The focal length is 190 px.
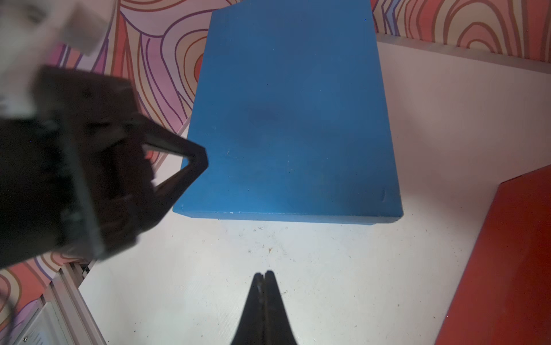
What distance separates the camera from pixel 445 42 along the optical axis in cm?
33.7

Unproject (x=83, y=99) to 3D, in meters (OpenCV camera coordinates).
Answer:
(-0.075, -0.028, 0.079)

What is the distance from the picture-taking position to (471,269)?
23.0 centimetres

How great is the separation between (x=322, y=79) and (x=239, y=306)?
0.324m

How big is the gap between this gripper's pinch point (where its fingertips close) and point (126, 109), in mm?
108

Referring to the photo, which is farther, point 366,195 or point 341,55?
point 341,55

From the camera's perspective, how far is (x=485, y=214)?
246 millimetres

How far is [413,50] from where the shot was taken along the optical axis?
0.352m

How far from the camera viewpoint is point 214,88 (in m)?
0.293

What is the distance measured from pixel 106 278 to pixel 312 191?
17.45 inches

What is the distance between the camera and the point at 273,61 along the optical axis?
0.275m

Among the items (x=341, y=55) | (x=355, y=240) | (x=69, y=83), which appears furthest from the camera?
(x=355, y=240)

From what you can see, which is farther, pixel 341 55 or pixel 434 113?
pixel 434 113

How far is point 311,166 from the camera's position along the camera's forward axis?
0.214 m

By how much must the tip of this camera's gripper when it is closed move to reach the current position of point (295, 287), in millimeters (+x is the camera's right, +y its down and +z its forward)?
(41, 106, 187)

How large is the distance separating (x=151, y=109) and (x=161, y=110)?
0.071ft

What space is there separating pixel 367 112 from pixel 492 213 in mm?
207

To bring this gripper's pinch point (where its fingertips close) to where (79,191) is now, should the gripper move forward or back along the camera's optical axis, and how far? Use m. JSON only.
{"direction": "back", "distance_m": 0.021}

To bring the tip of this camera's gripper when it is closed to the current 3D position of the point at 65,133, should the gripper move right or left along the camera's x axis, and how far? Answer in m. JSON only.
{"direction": "left", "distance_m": 0.076}

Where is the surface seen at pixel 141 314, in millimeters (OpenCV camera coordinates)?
(-219, 232, 337)

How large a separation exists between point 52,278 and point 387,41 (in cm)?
84.8

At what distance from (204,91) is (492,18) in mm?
440

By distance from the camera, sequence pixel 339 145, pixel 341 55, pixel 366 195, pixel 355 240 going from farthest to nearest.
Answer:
pixel 355 240, pixel 341 55, pixel 339 145, pixel 366 195

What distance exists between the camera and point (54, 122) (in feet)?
0.240

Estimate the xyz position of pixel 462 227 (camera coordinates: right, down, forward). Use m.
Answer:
(0.253, 0.066, 0.249)

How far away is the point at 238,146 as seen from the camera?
9.82 inches

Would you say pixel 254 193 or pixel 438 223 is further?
pixel 438 223
